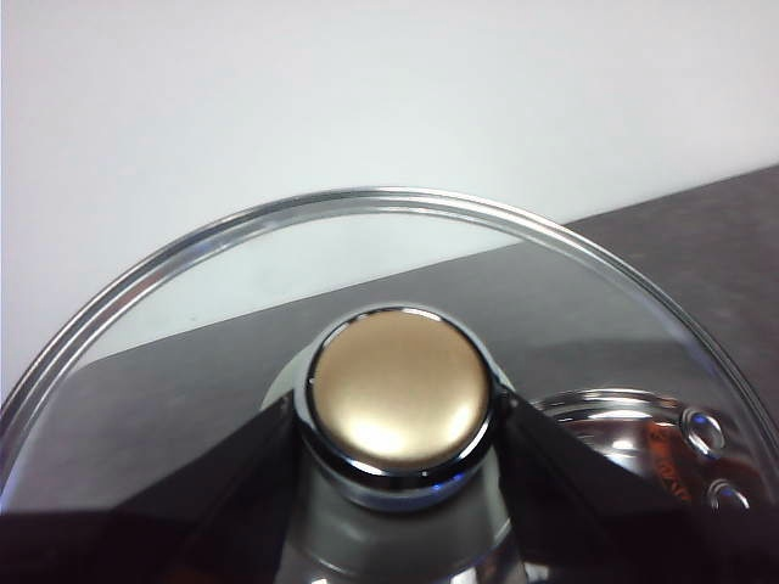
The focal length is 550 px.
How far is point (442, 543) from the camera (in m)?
0.12
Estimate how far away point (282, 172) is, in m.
0.72
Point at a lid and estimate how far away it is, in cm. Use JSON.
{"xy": [380, 319], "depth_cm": 11.8}
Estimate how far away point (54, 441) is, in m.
0.68
